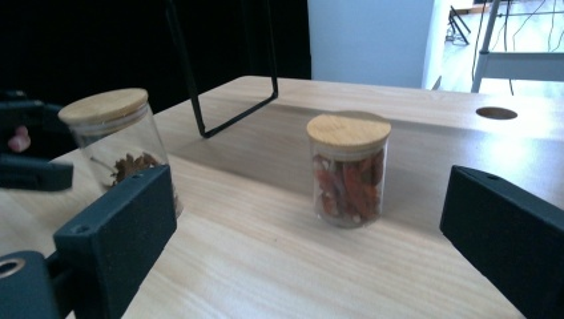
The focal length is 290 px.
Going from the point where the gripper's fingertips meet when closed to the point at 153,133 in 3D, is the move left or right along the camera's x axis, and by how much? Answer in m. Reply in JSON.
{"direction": "left", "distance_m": 0.101}

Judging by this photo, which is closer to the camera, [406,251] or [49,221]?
[406,251]

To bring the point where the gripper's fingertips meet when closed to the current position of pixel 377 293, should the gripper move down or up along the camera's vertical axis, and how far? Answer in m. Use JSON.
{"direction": "down", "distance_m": 0.069}

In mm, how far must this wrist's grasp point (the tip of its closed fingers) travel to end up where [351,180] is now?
85

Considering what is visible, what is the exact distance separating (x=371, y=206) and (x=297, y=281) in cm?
7.3

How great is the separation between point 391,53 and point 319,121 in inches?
64.54

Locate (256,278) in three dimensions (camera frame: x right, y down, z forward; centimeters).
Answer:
(-1.6, 7.5, 18.2)

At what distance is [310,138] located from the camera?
19.1 cm

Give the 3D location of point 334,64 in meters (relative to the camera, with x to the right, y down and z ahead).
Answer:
(0.323, -0.578, 1.747)

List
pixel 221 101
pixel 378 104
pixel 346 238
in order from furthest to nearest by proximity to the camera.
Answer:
1. pixel 221 101
2. pixel 378 104
3. pixel 346 238

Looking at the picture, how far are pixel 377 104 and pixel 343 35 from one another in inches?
56.00

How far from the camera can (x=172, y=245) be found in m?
0.216

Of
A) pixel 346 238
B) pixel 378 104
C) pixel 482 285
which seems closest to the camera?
pixel 482 285

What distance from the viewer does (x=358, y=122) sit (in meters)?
0.197

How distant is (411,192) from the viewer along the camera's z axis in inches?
9.46

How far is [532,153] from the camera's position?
0.871 ft

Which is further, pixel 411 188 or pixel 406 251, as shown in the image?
pixel 411 188

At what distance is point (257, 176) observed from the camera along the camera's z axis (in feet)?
0.950

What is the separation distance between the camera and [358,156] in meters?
0.180

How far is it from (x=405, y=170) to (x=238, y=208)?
155 millimetres

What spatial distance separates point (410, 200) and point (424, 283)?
0.079 m

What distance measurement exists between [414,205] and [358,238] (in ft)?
0.194

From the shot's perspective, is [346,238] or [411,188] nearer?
[346,238]

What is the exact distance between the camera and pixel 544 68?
51.54 inches

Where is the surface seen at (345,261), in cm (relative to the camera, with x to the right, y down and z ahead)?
(4.1, 6.5, 18.7)

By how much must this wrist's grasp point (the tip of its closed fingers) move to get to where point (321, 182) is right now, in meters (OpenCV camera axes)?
(0.019, 0.009, 0.088)

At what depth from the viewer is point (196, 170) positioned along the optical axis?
31.2cm
